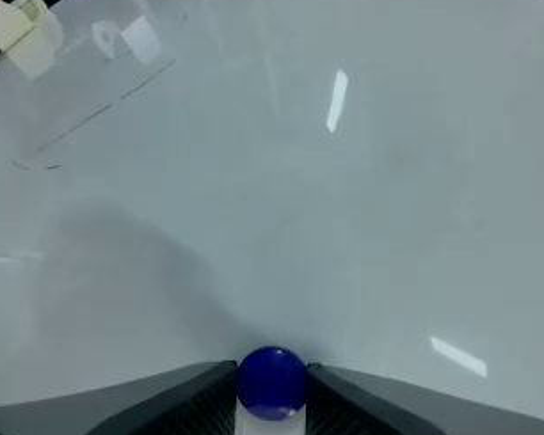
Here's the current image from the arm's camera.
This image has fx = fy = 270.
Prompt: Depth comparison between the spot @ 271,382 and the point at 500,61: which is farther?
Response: point at 500,61

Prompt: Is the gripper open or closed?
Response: Closed on a blue ball

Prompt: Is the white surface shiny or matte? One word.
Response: Shiny

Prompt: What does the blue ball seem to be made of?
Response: It seems to be made of smooth, glossy plastic.

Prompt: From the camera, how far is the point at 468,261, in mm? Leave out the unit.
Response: 111

